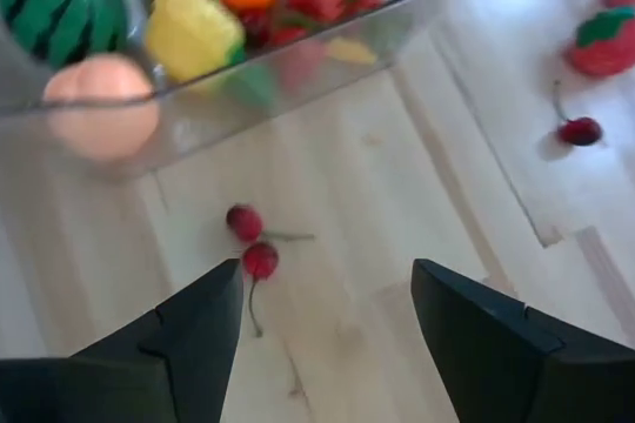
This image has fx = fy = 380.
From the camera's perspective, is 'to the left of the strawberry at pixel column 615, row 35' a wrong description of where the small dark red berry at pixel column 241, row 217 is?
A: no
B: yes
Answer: A: no
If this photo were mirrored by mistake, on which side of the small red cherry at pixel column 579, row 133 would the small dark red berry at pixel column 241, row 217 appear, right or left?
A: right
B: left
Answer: A: right
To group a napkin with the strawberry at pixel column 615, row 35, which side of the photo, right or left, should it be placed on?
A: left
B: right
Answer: B: right
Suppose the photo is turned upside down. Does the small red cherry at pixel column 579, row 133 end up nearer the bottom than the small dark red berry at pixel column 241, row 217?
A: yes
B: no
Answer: A: yes
